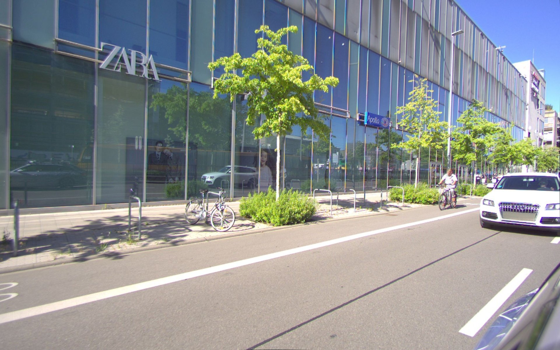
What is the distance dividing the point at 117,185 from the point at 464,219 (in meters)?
12.2

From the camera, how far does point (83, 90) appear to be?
8984 millimetres

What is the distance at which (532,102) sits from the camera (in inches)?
1980

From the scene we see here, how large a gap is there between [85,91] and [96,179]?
8.82 feet

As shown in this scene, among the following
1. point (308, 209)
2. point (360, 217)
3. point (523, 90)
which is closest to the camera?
point (308, 209)

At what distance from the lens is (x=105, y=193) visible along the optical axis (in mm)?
10334

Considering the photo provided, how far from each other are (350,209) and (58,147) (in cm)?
1015

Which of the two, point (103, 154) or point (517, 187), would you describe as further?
point (103, 154)

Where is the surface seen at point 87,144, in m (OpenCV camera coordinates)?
(-5.85, -0.82, 9.00)

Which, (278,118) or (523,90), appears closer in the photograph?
(278,118)

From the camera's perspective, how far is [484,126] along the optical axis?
69.0 ft

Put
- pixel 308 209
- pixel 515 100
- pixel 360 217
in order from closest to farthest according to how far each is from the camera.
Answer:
pixel 308 209, pixel 360 217, pixel 515 100

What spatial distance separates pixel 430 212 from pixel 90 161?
40.3 feet

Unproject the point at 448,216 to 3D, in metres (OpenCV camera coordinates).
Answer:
(6.27, 1.56, 10.57)

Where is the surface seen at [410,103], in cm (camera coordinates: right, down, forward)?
(713, -346, 1541)

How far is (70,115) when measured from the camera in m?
8.72

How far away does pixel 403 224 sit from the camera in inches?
344

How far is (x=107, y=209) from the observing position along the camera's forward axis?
9243mm

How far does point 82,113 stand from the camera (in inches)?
354

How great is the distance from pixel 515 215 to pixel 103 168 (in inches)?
500

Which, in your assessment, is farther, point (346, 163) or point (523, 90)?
point (523, 90)

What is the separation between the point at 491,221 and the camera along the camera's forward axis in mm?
8159

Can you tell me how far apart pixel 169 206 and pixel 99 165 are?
2.52 meters
